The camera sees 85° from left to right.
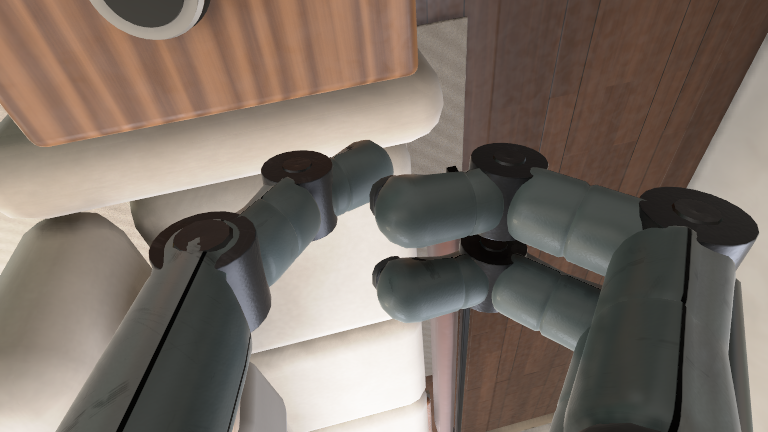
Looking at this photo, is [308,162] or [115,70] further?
[115,70]

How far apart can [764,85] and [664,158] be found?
0.48 meters

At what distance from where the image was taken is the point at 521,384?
12.417 feet

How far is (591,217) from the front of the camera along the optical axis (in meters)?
0.08

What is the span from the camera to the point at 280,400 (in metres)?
1.38

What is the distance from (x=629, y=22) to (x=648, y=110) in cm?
49.3

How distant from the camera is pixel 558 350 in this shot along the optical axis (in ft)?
11.39

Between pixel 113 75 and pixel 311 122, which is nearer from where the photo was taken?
pixel 113 75

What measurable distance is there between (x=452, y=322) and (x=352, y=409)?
0.73 m

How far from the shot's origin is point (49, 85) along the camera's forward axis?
0.61m

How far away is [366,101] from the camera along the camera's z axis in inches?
32.28

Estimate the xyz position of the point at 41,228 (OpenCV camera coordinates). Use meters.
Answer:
(-0.731, 0.027, 0.899)

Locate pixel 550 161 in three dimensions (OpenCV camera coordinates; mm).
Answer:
(796, -261, 2012)

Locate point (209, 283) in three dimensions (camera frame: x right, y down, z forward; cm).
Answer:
(-3.0, 1.2, 7.3)

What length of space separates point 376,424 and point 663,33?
2226 millimetres

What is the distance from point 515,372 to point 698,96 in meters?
2.52

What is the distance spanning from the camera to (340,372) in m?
1.75

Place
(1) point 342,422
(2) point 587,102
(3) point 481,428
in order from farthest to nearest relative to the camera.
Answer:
(3) point 481,428
(1) point 342,422
(2) point 587,102

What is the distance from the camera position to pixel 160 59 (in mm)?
616

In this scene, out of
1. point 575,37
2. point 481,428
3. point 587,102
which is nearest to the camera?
point 575,37

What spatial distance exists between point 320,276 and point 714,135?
6.998 ft

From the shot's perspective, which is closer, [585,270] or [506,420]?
[585,270]

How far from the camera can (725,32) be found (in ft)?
5.70
